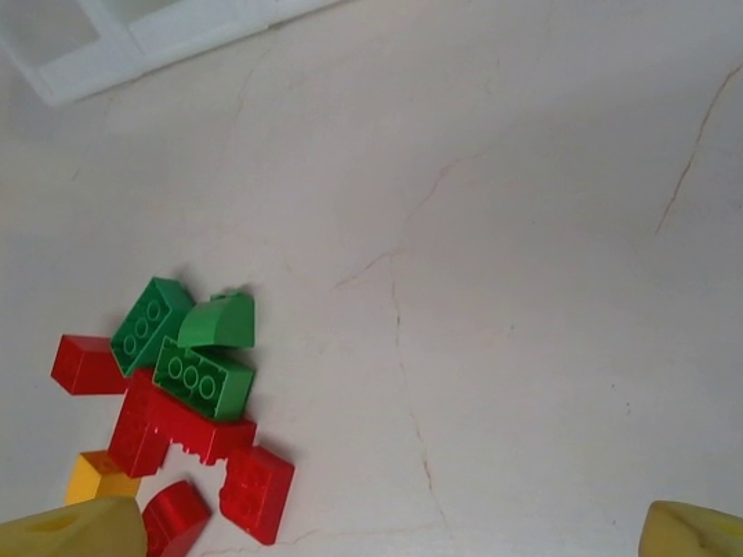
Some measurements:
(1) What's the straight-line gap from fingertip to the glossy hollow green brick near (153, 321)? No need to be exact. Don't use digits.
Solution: Thirty centimetres.
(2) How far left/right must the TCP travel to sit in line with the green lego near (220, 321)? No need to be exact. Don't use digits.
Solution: Ten centimetres to the left.
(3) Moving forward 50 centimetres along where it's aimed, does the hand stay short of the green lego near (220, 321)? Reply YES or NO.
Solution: NO.
